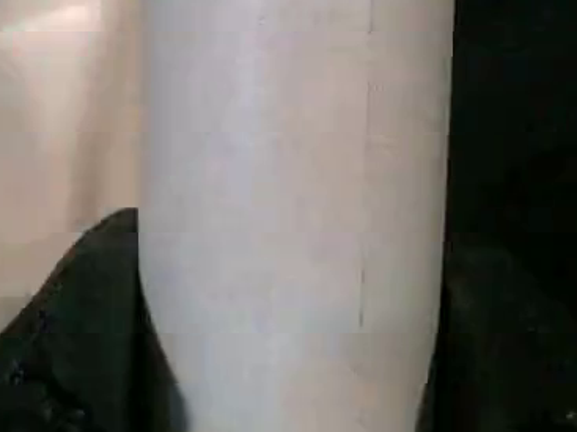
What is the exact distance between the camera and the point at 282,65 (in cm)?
6.9

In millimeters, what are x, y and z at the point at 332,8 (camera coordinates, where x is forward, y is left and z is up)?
(68, -5, 23)

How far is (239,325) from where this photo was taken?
7.2 cm

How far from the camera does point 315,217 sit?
0.231ft

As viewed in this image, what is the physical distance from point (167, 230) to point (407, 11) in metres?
0.04

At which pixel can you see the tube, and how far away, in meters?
(299, 151), 0.070 meters

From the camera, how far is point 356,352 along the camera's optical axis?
0.07m

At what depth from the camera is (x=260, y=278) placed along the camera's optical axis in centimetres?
7.1

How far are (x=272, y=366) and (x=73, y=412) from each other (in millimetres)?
22

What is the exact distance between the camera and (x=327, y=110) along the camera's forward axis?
0.07 metres

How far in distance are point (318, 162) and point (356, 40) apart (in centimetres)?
1.4

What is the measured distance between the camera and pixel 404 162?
7.4 centimetres

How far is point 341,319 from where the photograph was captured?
2.84 inches

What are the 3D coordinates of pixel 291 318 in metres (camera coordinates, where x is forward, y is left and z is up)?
(0.071, 0.000, -0.012)

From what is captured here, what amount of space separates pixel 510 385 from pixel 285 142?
36 millimetres
